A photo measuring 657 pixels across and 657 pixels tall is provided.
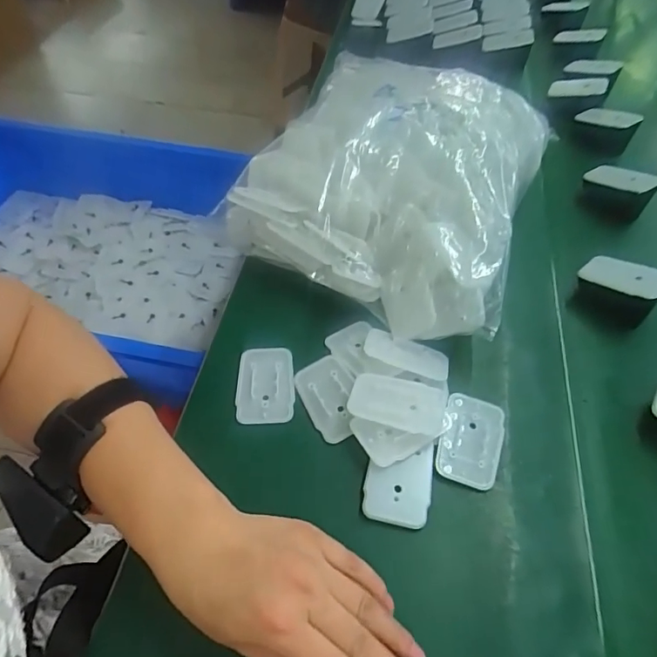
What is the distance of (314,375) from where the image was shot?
39.4cm

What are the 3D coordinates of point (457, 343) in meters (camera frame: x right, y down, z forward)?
(0.106, 0.013, 0.408)

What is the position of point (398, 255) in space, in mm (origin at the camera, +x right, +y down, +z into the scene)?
(60, -62, 420)

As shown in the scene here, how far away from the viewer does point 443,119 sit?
1.419ft

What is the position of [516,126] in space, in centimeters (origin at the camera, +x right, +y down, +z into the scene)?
(17.5, -18.8, 46.1)

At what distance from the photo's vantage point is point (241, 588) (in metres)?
0.25

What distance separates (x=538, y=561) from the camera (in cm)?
31.5

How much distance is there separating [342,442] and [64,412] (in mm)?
184

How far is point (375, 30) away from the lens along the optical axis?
0.67 metres

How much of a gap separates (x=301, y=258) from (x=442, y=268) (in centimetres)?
12.0

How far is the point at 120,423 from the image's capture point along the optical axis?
0.30 metres

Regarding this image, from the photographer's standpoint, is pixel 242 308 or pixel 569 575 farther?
pixel 242 308

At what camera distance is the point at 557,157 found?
0.61 m

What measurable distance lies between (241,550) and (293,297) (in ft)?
0.73

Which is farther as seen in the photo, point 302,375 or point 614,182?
point 614,182

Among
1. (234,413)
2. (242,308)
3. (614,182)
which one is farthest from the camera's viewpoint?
(614,182)

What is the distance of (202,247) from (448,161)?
1.595 ft

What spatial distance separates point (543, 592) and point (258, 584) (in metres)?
0.18

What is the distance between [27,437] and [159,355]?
24.2 cm

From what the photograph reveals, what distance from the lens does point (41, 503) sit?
0.29 meters

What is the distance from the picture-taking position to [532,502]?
337mm

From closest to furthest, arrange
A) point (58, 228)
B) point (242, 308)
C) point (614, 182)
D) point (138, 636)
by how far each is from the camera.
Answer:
point (138, 636) < point (242, 308) < point (614, 182) < point (58, 228)

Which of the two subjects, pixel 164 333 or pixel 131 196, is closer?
pixel 164 333
